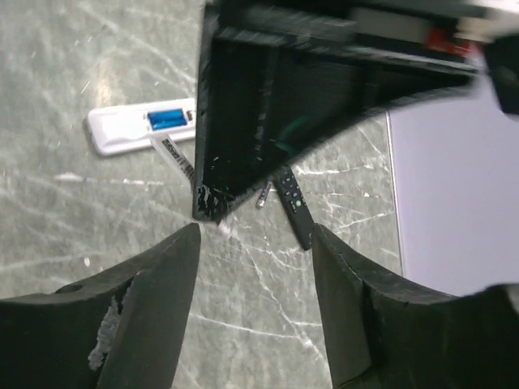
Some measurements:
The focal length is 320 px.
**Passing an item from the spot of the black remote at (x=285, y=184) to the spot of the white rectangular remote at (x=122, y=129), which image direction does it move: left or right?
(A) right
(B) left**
(B) left

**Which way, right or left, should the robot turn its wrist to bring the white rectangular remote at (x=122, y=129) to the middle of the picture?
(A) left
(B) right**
(A) left

